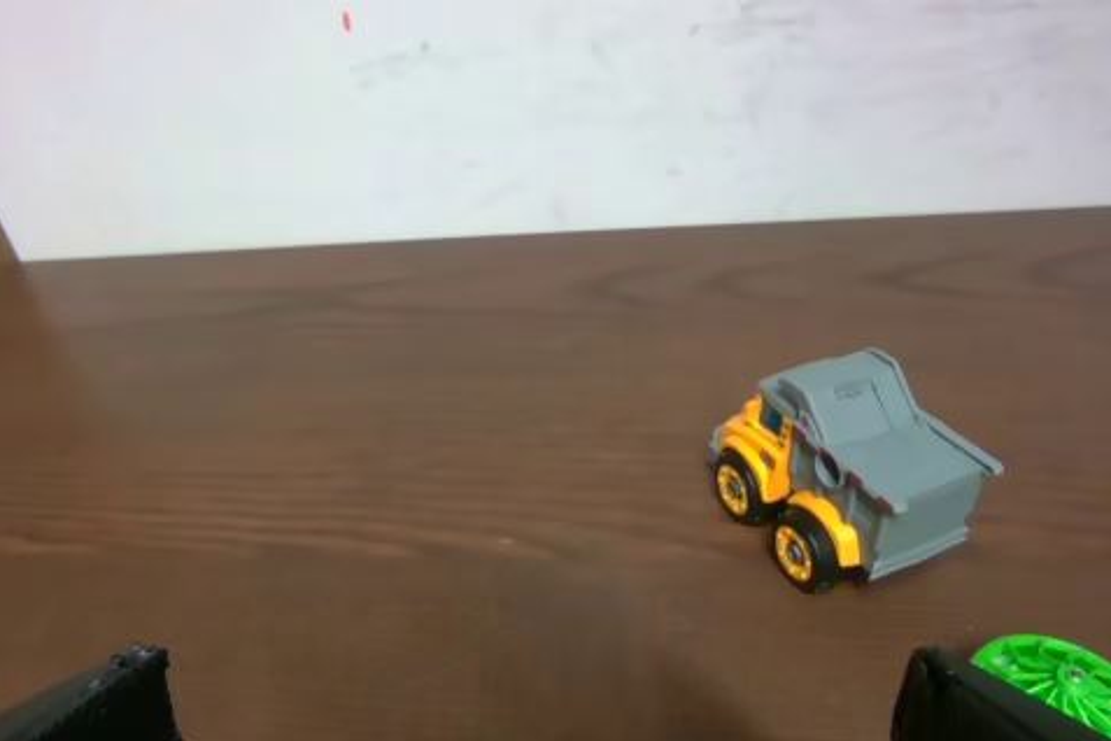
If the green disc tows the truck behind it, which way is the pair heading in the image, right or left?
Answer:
right
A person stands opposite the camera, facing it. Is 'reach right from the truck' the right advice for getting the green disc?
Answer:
no
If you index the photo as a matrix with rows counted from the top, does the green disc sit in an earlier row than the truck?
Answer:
no
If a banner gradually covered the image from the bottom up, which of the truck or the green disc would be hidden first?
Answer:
the green disc
